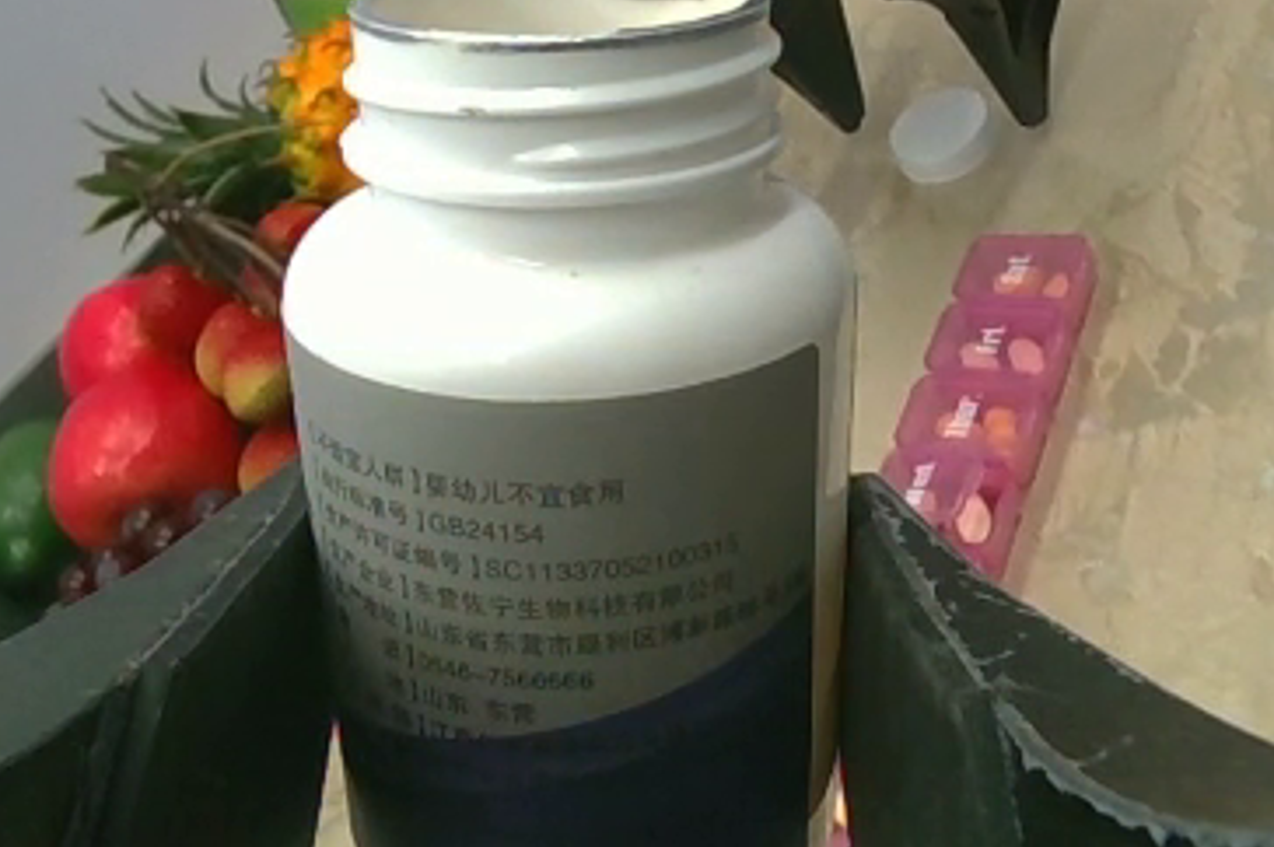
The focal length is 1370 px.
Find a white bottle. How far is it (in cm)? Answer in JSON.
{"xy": [568, 477], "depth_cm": 10.2}
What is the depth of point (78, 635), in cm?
9.4
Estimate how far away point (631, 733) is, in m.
0.111
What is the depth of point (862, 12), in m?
0.609
